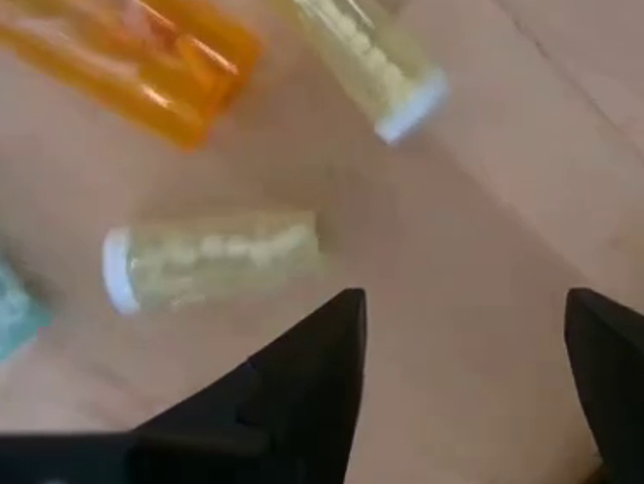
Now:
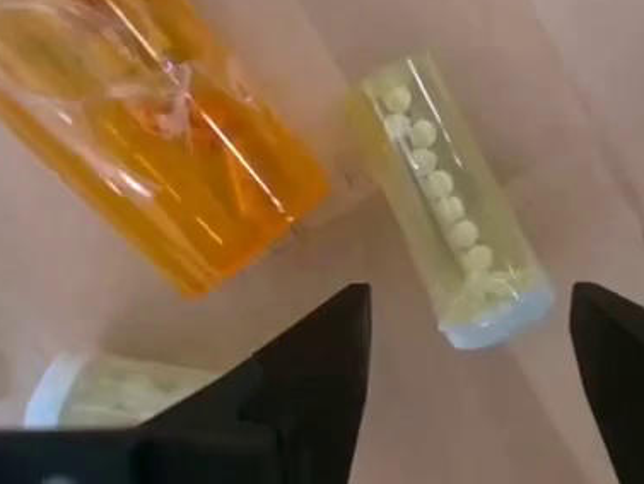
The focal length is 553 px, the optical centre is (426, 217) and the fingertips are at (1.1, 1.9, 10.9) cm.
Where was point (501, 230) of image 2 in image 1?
[403, 50]
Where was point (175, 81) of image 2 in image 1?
out of view
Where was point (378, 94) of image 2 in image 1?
out of view
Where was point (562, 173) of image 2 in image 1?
out of view
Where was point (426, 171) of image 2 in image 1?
[334, 20]
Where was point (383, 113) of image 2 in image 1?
out of view
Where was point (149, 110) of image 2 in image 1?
[111, 14]
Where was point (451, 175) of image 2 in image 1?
[353, 18]
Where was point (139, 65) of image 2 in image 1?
out of view
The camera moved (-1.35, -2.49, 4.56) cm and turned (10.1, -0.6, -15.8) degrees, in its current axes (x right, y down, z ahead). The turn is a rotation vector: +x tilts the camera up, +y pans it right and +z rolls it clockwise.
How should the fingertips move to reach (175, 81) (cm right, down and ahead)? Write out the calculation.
Match in image 1: out of view, so can't triangulate
Depth ≈ 9.6 cm
Right of the camera = (x − centre x) × depth / focal length = (175 − 426) × 9.6 / 553 = -4.4 cm
Down from the camera = (y − centre y) × depth / focal length = (81 − 217) × 9.6 / 553 = -2.4 cm
From the fingertips = (right, down, depth) − fingertips = (-4.4, -2.4, 9.6) − (1.1, 1.9, 10.9) = (-5.5, -4.3, -1.3) cm
Between the fingers? no
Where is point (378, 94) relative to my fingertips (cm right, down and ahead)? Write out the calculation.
Match in image 1: out of view, so can't triangulate
Depth ≈ 12.6 cm
Right of the camera = (x − centre x) × depth / focal length = (378 − 426) × 12.6 / 553 = -1.1 cm
Down from the camera = (y − centre y) × depth / focal length = (94 − 217) × 12.6 / 553 = -2.8 cm
From the fingertips = (right, down, depth) − fingertips = (-1.1, -2.8, 12.6) − (1.1, 1.9, 10.9) = (-2.2, -4.7, 1.7) cm
Between the fingers? no
